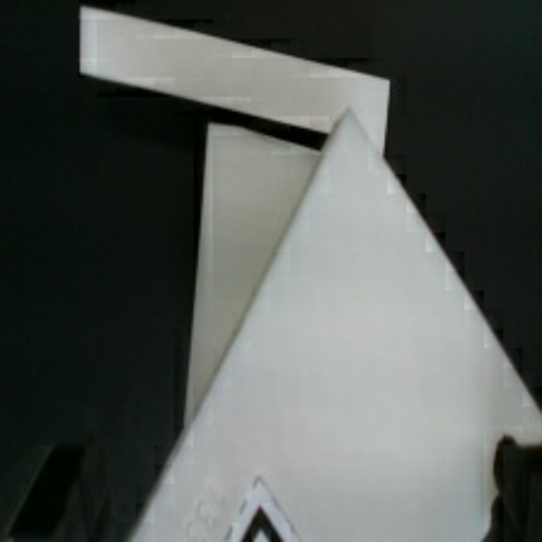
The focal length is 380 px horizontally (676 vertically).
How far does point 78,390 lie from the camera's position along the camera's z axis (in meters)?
0.263

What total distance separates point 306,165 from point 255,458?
51 millimetres

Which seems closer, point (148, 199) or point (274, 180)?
point (274, 180)

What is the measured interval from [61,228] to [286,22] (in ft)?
0.535

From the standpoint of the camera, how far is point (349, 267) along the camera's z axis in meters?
0.085

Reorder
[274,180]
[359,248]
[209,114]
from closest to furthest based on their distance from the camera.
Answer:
[359,248] → [274,180] → [209,114]

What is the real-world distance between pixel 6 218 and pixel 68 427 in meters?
0.088

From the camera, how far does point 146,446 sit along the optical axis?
10.54 inches

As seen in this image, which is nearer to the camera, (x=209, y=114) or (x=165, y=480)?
(x=165, y=480)

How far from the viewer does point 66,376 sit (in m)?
0.262

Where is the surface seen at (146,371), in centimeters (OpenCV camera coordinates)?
(-8.8, 4.0, 26.2)

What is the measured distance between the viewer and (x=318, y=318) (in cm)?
8.6

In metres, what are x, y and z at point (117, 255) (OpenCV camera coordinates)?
(-0.104, -0.004, 0.252)

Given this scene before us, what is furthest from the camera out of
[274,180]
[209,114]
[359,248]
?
[209,114]

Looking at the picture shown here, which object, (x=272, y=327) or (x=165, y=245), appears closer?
(x=272, y=327)

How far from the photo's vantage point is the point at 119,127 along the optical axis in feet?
0.797

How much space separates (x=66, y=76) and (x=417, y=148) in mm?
223

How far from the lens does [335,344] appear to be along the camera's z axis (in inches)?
3.41

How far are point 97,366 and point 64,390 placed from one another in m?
0.026

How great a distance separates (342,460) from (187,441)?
3.6 cm

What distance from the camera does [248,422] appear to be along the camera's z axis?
0.087 meters

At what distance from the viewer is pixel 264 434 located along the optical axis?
3.45 inches

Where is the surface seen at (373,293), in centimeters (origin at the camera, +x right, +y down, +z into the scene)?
(2.2, 0.3, 8.6)
